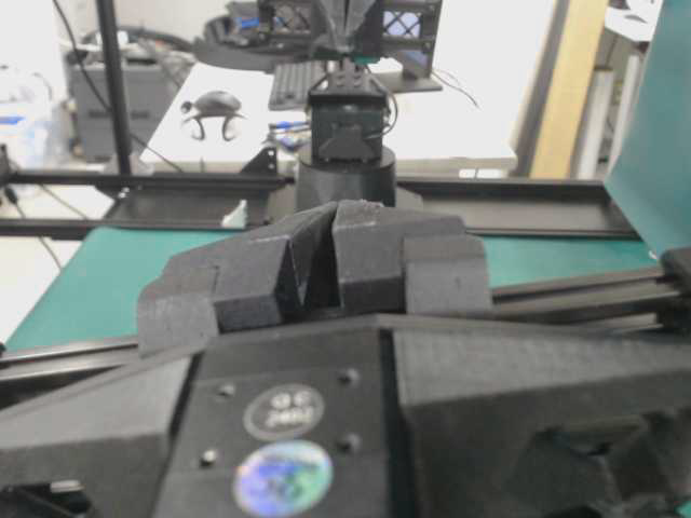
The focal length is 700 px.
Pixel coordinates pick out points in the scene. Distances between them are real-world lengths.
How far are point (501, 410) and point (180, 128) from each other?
3.364 ft

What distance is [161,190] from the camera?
2.774 feet

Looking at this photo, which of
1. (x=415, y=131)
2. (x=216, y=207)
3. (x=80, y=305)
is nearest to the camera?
(x=80, y=305)

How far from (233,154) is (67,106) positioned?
6.588 feet

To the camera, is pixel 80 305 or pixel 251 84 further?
pixel 251 84

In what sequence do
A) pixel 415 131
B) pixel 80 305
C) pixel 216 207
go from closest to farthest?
pixel 80 305
pixel 216 207
pixel 415 131

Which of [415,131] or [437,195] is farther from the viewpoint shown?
[415,131]

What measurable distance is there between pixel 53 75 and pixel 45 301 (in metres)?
2.35

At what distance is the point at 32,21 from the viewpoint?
2.52 meters

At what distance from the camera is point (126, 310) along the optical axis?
2.029ft

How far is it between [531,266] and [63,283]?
0.49 metres

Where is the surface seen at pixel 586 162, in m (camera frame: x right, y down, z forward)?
(0.825, -0.358, 2.354)

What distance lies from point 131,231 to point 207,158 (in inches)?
10.51

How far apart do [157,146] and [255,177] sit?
0.626 feet

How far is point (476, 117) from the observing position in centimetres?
140.9

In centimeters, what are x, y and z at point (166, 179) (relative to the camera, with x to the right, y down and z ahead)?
(-21.3, -10.9, 85.9)

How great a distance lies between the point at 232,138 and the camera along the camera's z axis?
1.06 m

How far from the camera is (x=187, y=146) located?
100.9 centimetres

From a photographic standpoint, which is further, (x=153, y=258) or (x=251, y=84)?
(x=251, y=84)

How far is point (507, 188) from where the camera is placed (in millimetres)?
961

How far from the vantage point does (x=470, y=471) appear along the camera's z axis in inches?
3.57

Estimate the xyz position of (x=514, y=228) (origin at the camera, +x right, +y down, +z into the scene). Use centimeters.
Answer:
(21.4, -5.0, 86.3)

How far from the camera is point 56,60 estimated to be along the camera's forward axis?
8.779 ft
